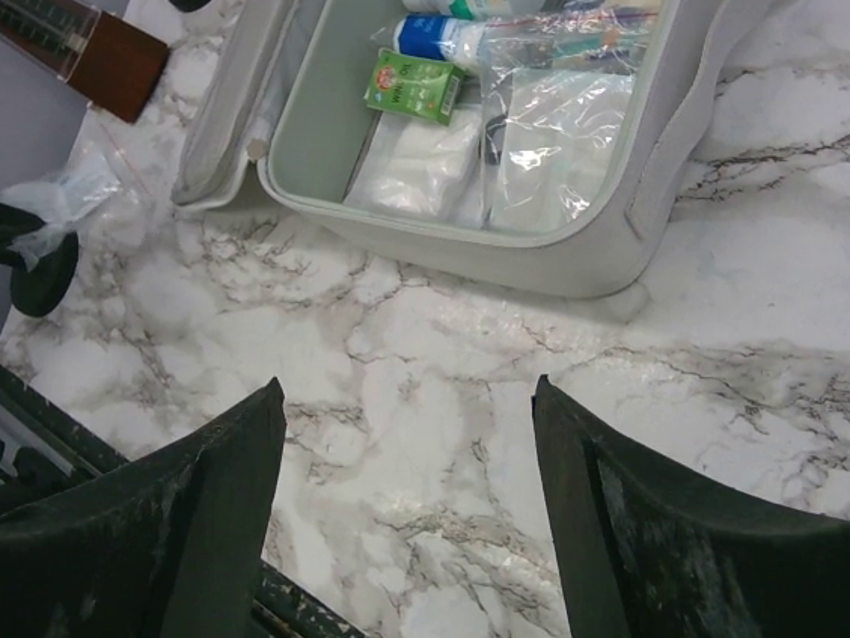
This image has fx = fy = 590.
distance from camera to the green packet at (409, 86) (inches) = 14.3
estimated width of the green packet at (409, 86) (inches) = 1.4
